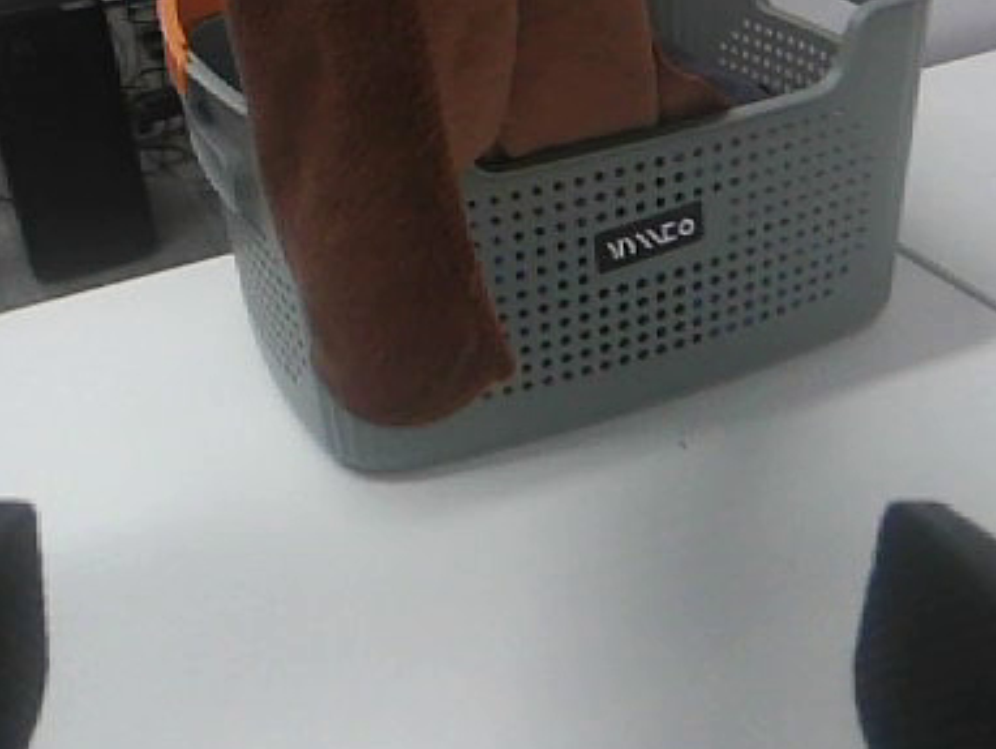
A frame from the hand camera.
**how far ahead along the gripper direction is the grey perforated basket at 663,277
1. 1052 mm 2. 1718 mm 3. 394 mm 4. 644 mm**
3. 394 mm

**In order to align with the grey perforated basket at 663,277, should the arm translate left or right?
1. right 2. left**
1. right

